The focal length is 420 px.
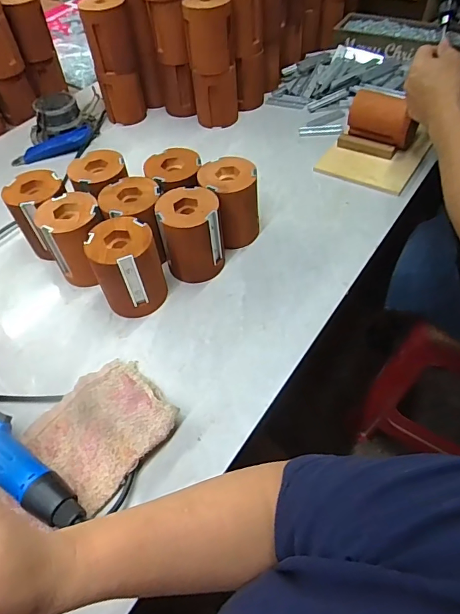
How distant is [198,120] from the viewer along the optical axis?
0.821 m

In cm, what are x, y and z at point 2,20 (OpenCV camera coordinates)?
(-40.4, -50.8, 75.0)

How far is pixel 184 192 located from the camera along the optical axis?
531 millimetres

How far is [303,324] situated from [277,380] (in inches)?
3.08

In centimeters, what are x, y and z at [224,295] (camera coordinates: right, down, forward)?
(-0.7, -1.5, 55.1)

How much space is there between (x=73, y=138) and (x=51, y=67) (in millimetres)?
228

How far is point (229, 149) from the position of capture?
76.1 centimetres

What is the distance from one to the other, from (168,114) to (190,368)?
59.0 cm

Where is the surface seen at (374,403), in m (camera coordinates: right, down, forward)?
(0.347, 0.232, 1.019)

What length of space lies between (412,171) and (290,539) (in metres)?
0.594

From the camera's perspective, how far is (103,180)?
566 millimetres

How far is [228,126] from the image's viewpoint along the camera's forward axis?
808 mm

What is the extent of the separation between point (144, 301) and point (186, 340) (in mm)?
71

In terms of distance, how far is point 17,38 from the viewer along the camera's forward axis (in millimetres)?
805

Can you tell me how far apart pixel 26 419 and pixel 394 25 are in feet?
3.355

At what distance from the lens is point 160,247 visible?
1.812 ft

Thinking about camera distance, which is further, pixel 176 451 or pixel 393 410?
pixel 393 410

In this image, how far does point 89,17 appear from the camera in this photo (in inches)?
27.89

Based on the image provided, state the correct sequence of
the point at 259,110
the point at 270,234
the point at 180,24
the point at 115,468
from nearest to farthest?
the point at 115,468, the point at 270,234, the point at 180,24, the point at 259,110

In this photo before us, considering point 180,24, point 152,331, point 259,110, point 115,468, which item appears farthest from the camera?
point 259,110

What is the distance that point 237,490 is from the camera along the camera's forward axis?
0.300 meters

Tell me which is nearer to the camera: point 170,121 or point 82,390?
point 82,390
